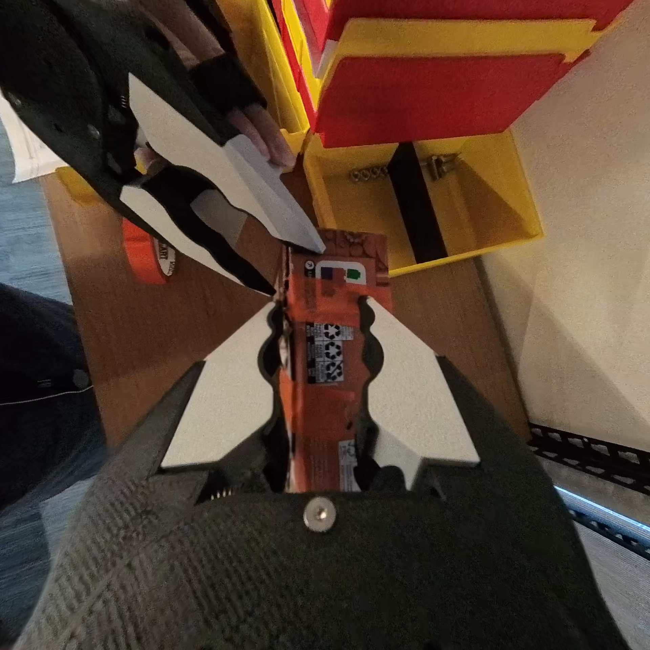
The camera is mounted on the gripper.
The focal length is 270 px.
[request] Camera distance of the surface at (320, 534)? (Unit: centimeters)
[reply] Its depth is about 4.9 cm.
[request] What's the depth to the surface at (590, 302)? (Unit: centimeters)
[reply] 35.6 cm from the camera.
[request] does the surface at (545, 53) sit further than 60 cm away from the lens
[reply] no
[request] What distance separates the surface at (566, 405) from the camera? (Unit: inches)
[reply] The camera is 16.4 in from the surface at (566, 405).
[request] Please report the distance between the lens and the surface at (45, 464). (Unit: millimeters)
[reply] Estimated at 358 mm.
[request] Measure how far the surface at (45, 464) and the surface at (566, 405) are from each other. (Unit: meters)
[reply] approx 0.740 m
